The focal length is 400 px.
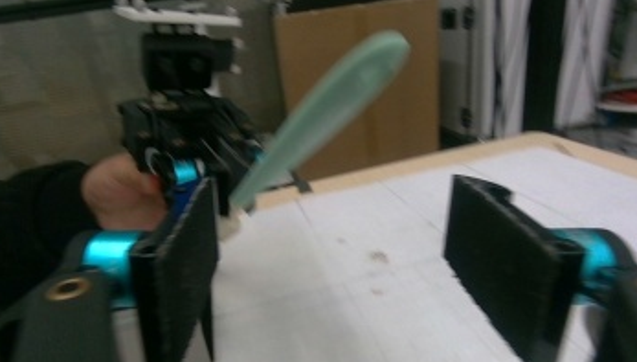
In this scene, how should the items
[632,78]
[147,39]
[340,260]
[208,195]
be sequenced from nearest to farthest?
[208,195]
[147,39]
[340,260]
[632,78]

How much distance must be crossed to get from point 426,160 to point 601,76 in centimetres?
275.8

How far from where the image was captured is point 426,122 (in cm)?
222.0

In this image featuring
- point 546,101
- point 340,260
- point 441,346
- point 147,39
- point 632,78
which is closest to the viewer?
point 147,39

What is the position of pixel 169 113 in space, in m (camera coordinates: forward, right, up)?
(0.236, -0.090, 0.041)

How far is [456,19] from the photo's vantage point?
234.8 centimetres

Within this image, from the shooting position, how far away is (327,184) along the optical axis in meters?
0.605

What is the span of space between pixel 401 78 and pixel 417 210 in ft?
5.562

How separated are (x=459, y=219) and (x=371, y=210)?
0.397 m

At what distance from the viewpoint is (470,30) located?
7.416 ft

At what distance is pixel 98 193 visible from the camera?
280mm

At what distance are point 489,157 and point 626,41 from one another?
10.211 feet

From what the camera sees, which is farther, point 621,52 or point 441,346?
point 621,52

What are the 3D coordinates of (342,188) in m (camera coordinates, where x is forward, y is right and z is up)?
(0.587, 0.034, -0.011)

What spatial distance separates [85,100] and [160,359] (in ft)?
7.619

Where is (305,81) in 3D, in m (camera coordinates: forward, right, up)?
(1.876, -0.063, 0.463)

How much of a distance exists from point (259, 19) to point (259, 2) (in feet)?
0.245

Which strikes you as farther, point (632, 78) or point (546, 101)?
point (632, 78)

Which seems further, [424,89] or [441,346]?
[424,89]

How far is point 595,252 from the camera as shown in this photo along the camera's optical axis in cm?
8.1

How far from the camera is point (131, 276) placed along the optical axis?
0.069 m

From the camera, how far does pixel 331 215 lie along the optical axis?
0.507 meters

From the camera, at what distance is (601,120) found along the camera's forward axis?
2.638m
